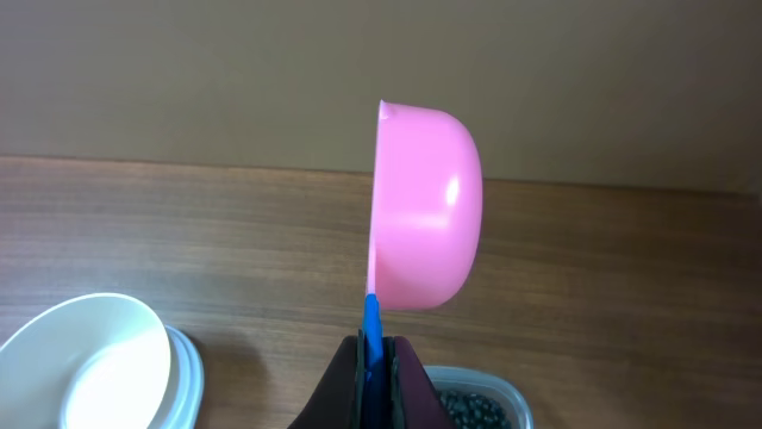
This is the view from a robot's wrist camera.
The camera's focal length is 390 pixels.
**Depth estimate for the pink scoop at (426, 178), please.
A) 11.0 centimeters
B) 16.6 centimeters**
A

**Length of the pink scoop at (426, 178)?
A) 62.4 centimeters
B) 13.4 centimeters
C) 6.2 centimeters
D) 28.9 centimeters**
C

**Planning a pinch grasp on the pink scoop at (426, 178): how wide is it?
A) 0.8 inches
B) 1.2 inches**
B

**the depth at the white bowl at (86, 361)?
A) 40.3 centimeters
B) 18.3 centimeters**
A

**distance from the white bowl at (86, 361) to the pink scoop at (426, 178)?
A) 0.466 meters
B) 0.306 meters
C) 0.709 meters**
A

